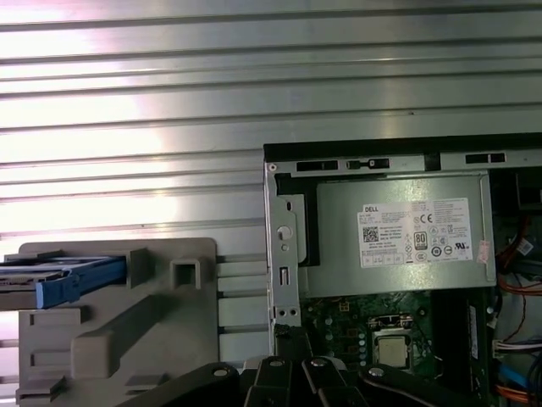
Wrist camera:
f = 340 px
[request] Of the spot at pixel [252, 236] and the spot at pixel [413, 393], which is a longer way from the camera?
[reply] the spot at pixel [252, 236]
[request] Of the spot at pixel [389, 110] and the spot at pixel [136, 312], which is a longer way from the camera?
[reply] the spot at pixel [389, 110]
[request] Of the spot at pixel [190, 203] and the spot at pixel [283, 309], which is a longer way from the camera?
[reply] the spot at pixel [190, 203]
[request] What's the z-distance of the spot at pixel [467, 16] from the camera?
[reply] 39.5 cm
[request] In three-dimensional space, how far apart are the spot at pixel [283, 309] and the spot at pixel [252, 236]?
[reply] 17.9 cm
